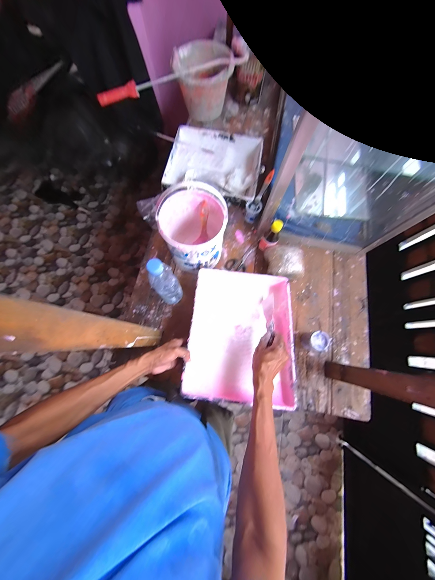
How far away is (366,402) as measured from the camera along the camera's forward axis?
0.570 meters

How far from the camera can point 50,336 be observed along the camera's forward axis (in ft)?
0.616

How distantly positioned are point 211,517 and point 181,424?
0.118 meters

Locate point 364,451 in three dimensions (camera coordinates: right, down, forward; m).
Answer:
(0.807, 0.890, 1.038)

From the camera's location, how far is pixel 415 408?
813 millimetres

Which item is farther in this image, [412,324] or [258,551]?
[412,324]

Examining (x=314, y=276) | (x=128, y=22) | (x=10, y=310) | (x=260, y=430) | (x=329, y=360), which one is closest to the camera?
(x=10, y=310)

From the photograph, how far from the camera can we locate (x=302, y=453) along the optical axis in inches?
45.95

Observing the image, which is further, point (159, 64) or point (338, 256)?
point (159, 64)

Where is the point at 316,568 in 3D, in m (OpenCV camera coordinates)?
(0.549, 1.542, 1.044)

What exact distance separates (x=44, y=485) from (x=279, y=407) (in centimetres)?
41.9

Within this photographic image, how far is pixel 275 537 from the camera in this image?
26.3 centimetres

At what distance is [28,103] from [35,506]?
1.691 m

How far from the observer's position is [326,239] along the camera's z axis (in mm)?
669

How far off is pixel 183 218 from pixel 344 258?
60.3 cm

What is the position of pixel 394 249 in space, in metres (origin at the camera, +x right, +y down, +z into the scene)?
(0.984, -0.226, 1.050)

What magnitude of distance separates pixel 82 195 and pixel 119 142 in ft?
1.978

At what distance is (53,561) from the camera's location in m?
0.133

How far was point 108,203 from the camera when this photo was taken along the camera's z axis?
1.696 m

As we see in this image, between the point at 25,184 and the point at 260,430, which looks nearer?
the point at 260,430

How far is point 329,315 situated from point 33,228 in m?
2.243

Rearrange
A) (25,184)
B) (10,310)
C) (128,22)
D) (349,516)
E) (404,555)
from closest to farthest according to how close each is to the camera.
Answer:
(10,310) < (404,555) < (128,22) < (349,516) < (25,184)

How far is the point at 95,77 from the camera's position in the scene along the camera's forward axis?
984 mm
